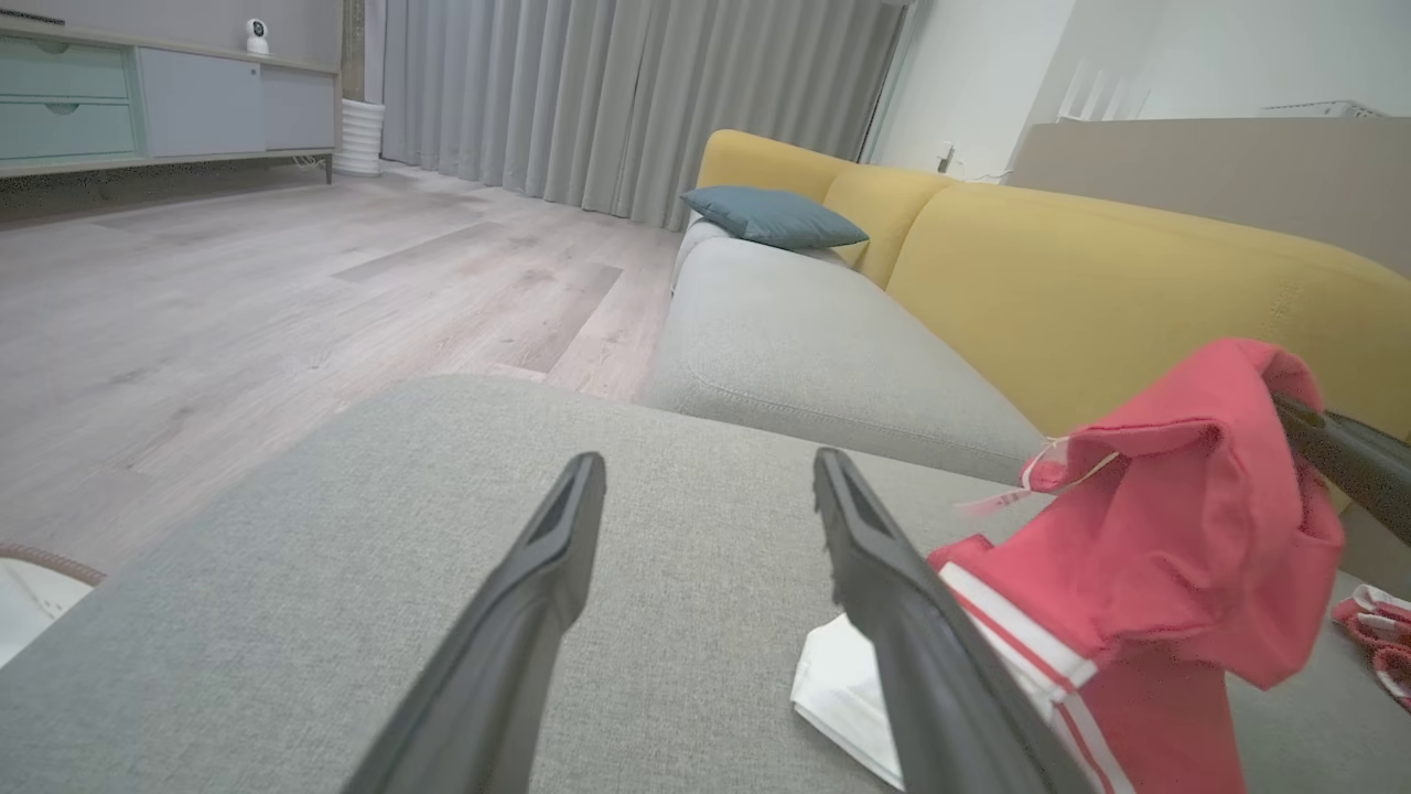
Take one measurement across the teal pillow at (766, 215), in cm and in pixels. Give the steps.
True span: about 63.2 cm
Edges: (682, 199), (867, 236)
Span in the image = sqrt((867 - 682)^2 + (236 - 199)^2) = 189 px
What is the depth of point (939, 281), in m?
1.289
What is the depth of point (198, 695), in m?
0.191
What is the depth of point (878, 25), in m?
3.098
